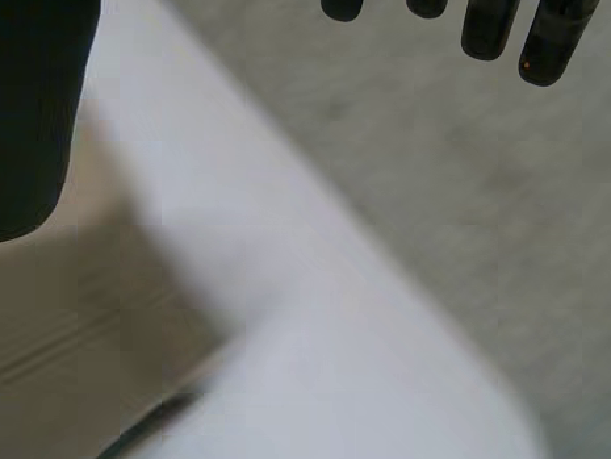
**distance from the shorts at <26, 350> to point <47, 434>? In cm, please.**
roughly 4 centimetres

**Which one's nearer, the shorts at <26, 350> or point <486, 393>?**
the shorts at <26, 350>

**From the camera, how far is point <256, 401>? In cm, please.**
roughly 29 centimetres

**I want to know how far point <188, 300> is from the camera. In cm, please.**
roughly 31 centimetres

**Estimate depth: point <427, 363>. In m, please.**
roughly 0.51 metres

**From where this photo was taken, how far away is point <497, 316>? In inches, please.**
roughly 24 inches

